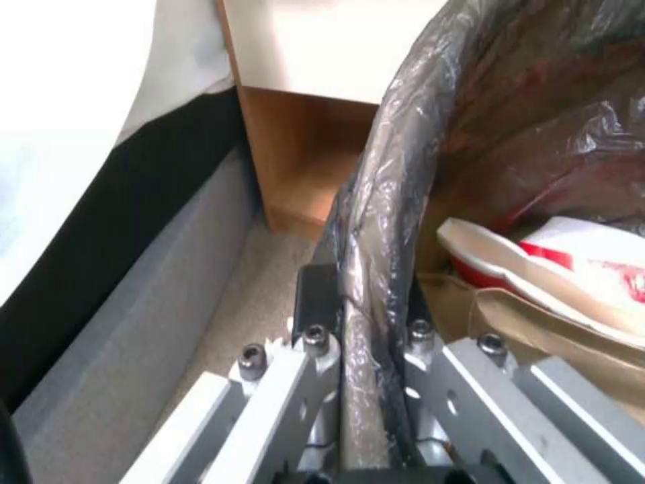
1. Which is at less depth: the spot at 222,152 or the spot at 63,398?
the spot at 63,398
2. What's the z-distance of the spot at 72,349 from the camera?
About 42.4cm.
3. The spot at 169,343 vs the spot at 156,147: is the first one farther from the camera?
yes
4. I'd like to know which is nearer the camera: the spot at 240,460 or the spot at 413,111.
The spot at 240,460 is nearer the lens.
